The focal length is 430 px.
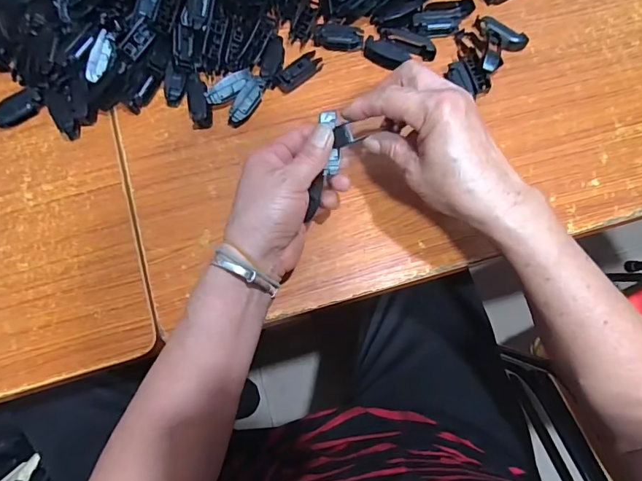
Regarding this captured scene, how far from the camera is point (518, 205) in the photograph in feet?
0.938

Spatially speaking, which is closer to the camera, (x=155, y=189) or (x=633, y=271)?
(x=155, y=189)

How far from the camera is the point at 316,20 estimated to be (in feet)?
1.486

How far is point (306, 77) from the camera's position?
1.426 ft

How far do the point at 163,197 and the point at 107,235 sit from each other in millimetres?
58

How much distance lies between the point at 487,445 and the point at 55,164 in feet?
1.604

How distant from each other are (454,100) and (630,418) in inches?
9.94

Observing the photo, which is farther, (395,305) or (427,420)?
(395,305)

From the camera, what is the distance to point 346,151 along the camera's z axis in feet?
1.362

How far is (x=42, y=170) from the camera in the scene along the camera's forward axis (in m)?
0.421

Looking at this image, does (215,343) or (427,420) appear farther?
(427,420)

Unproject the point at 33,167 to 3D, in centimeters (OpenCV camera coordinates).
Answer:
(-26.0, -6.4, 42.1)

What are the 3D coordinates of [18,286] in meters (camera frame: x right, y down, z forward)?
(-0.260, 0.041, 0.391)

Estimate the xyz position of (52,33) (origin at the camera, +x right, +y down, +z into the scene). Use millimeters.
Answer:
(-238, -184, 423)

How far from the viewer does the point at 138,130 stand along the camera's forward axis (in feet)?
1.404

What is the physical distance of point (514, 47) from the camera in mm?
445

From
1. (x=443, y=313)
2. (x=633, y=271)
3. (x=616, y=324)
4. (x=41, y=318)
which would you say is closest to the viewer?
(x=616, y=324)

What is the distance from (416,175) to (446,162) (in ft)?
0.083

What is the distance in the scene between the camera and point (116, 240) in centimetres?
39.8

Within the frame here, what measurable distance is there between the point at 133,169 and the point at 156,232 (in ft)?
0.213

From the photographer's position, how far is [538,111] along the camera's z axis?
0.421 m

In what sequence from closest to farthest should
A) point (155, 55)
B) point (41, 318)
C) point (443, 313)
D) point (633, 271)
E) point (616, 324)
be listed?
point (616, 324), point (41, 318), point (155, 55), point (443, 313), point (633, 271)

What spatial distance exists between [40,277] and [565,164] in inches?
19.23
